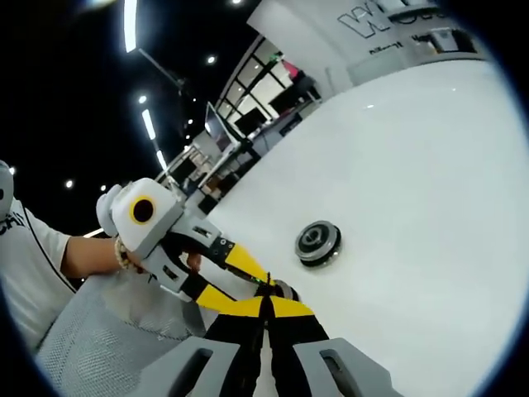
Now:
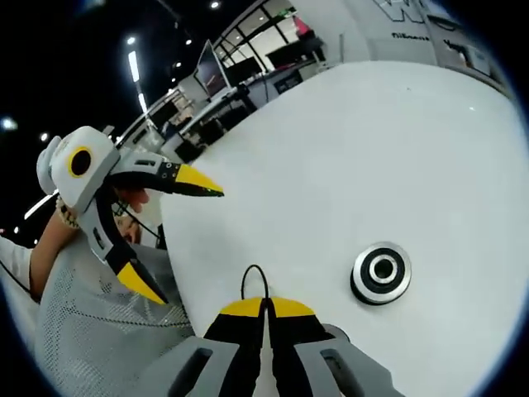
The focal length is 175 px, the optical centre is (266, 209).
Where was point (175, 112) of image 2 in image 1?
[194, 168]
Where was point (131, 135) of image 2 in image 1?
hidden
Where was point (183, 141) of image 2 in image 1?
[205, 196]
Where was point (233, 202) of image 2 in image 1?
[237, 229]
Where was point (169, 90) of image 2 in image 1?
[185, 147]
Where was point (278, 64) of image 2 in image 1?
[280, 110]
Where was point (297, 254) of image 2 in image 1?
[271, 249]
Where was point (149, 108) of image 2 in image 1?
[168, 165]
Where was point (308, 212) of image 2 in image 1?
[281, 222]
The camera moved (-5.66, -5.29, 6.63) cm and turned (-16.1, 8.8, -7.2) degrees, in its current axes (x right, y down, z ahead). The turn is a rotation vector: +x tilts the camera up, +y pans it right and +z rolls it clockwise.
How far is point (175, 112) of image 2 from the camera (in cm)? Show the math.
In image 1: (194, 168)
Lens distortion: too large to triangulate
Estimated depth ~ 266.7 cm
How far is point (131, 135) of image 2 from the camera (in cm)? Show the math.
In image 1: hidden, so can't triangulate
Estimated depth ~ 332.5 cm
